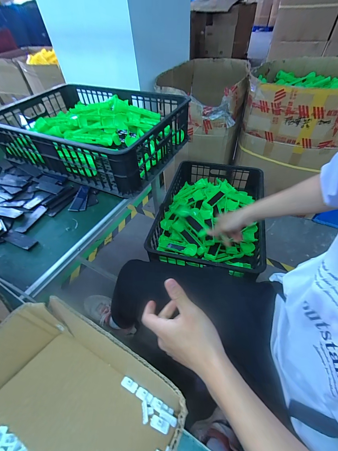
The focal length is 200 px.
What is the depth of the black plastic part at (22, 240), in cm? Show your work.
Opposite edges: (5, 233), (34, 247)
True size ≈ 7.4 cm
Size in the image = √((34 − 5)² + (247 − 233)²) = 32 px
Distance = focal length × true size / size in the image = 200 × 7.4 / 32 = 46.2 cm
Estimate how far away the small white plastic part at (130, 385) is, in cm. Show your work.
Opposite edges: (122, 379), (137, 390)
True size ≈ 2.3 cm
Size in the image = √((137 − 122)² + (390 − 379)²) = 19 px
Distance = focal length × true size / size in the image = 200 × 2.3 / 19 = 24.2 cm
